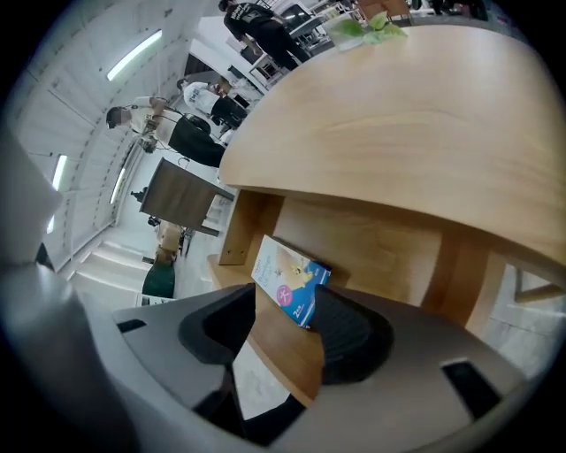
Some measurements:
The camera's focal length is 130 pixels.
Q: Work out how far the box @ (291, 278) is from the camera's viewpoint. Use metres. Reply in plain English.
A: The box @ (291, 278) appears at a camera distance of 0.174 m.
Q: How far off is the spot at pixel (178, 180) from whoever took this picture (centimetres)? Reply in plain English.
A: The depth of the spot at pixel (178, 180) is 91.1 cm.
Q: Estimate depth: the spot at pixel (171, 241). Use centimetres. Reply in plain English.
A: Measured from the camera, the spot at pixel (171, 241) is 289.5 cm away.
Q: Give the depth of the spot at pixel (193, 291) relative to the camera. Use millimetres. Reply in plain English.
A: In this image, the depth of the spot at pixel (193, 291) is roughly 1433 mm.
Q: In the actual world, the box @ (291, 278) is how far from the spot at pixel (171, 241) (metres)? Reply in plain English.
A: The segment joining the box @ (291, 278) and the spot at pixel (171, 241) has a length of 4.112 m.
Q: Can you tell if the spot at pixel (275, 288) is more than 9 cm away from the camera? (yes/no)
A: Yes
